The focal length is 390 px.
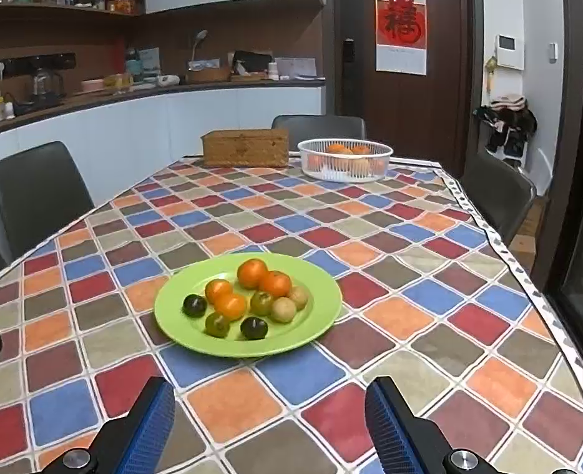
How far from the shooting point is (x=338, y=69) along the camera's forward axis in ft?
7.557

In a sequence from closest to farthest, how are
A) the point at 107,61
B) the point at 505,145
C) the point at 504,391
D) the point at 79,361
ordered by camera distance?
1. the point at 504,391
2. the point at 79,361
3. the point at 505,145
4. the point at 107,61

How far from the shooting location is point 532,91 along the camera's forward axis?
1849 mm

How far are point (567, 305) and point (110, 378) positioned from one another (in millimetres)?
2112

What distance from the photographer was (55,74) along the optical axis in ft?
4.960

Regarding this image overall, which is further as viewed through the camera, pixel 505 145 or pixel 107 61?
pixel 107 61

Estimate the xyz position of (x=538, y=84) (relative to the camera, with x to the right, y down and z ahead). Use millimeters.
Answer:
(1420, -912, 1759)

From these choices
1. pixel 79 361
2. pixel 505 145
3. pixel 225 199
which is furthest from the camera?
pixel 505 145

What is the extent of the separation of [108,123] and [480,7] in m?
2.206

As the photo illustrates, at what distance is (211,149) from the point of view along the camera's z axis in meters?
1.126

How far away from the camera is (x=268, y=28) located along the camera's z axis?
2129mm

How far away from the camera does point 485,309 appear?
17.94 inches

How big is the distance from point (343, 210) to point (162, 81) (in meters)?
1.838

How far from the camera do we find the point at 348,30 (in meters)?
2.240

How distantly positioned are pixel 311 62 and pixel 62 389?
221.4 cm

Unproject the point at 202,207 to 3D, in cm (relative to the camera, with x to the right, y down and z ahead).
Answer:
(-18.8, -6.4, 80.3)

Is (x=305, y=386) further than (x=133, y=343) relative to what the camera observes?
No

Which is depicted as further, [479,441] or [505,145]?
[505,145]

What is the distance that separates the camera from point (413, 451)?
0.080 m

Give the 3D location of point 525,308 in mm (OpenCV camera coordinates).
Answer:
(324, 89, 455)

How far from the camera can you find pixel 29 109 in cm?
139.8

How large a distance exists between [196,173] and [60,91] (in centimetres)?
112.7

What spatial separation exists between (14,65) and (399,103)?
2239mm
